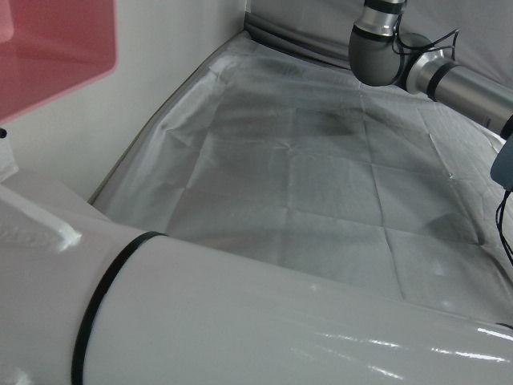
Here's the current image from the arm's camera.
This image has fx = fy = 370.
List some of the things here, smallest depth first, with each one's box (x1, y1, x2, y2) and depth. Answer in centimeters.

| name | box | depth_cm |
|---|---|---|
| grey cloth sheet | [95, 34, 513, 322] | 76.7 |
| grey cloth sheet | [251, 0, 513, 87] | 116.8 |

